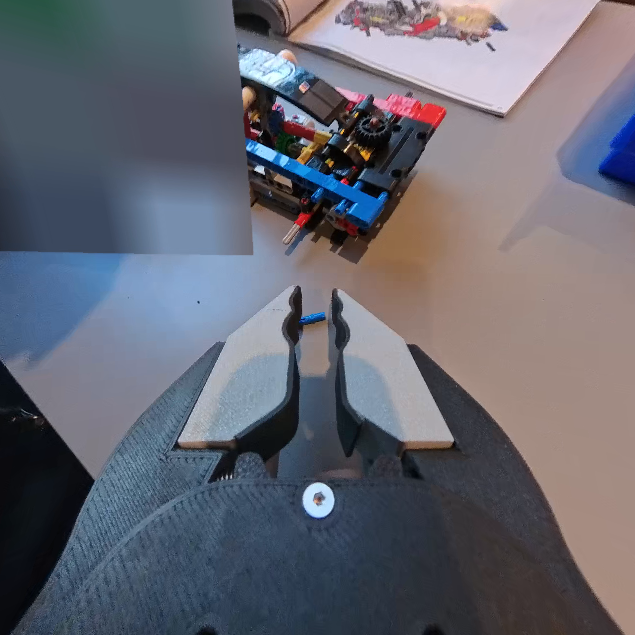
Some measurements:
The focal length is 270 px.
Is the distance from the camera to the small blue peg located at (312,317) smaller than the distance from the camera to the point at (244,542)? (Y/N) N
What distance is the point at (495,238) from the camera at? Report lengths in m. 0.18 m
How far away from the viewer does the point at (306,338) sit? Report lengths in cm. 17 cm
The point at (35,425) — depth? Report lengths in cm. 17 cm
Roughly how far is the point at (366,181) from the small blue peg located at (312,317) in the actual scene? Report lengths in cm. 8 cm
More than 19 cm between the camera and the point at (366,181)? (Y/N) N
